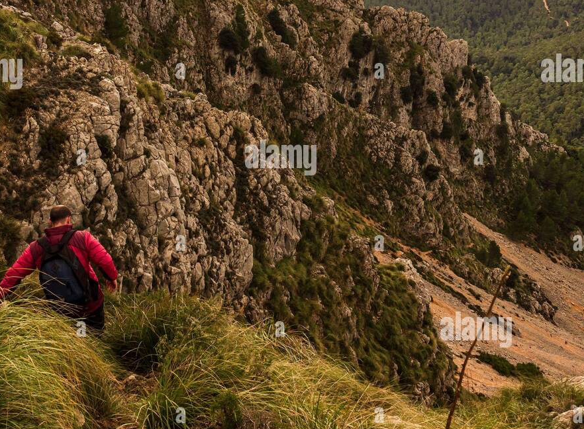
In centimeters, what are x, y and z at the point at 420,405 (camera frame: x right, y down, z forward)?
(230, 340, 855)

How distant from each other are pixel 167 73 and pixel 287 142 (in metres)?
15.9

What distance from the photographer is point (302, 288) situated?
26.6 m

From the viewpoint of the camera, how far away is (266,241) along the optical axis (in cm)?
2658

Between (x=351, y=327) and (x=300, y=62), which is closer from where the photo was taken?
(x=351, y=327)

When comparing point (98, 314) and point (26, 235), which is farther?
point (26, 235)

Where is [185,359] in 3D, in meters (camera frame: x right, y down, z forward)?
(-1.40, 1.90, 6.19)

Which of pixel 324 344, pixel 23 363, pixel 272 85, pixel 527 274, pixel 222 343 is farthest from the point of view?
pixel 527 274

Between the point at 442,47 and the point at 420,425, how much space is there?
8112 cm

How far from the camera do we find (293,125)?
56.8 m

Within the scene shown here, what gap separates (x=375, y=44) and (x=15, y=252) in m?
69.0

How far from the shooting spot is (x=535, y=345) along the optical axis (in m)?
54.0

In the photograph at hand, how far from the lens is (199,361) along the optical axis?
241 inches

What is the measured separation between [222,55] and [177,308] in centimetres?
4984

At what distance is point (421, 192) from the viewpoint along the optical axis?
6190cm

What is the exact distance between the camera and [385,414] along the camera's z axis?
6.30 meters

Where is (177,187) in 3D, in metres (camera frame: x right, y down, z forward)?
(-4.55, -1.08, 18.29)

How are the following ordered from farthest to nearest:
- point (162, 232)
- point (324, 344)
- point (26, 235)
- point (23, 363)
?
point (324, 344) → point (162, 232) → point (26, 235) → point (23, 363)

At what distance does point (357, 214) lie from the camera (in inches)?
2171

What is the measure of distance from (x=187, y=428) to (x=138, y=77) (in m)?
22.0

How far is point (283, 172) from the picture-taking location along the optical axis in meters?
31.4

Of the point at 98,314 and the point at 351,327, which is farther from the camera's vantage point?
the point at 351,327

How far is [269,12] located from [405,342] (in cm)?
4989
